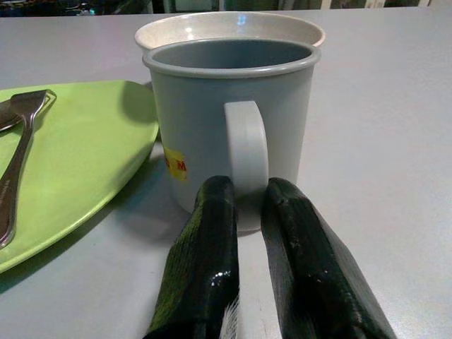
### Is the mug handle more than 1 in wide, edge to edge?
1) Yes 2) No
2

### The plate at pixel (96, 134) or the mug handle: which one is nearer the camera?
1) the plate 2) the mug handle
2

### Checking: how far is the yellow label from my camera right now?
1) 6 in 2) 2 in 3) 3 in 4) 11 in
1

